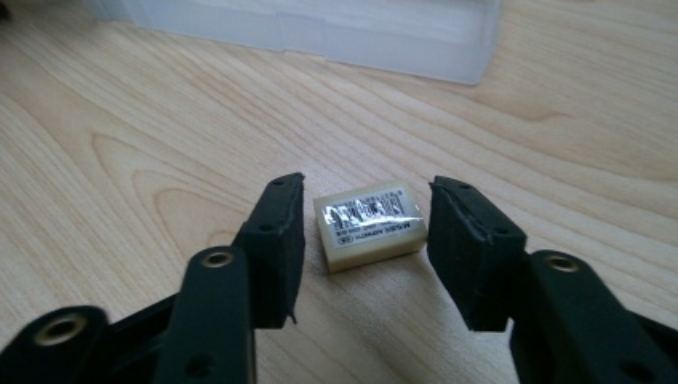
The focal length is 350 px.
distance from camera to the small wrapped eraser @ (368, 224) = 11 cm.
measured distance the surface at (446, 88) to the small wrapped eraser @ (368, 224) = 8 cm.
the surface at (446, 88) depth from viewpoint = 16 cm.
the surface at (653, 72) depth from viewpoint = 16 cm.
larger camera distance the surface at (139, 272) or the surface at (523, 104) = The surface at (523, 104).
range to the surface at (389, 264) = 11 cm.
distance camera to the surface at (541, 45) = 17 cm.
